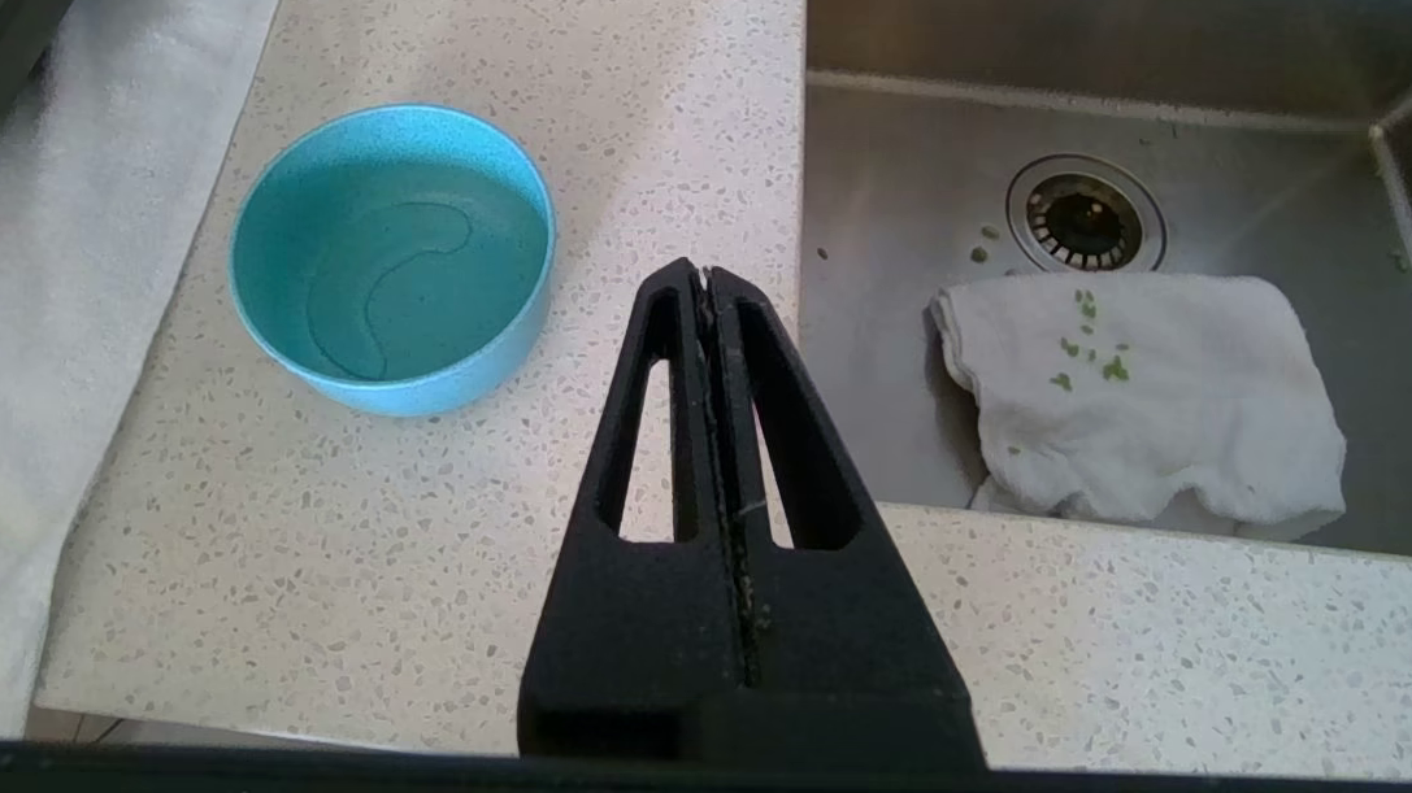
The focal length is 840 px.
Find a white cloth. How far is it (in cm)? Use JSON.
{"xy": [1139, 391], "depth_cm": 56.5}
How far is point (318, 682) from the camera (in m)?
0.282
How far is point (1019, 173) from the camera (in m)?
0.657
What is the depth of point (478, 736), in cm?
27.5
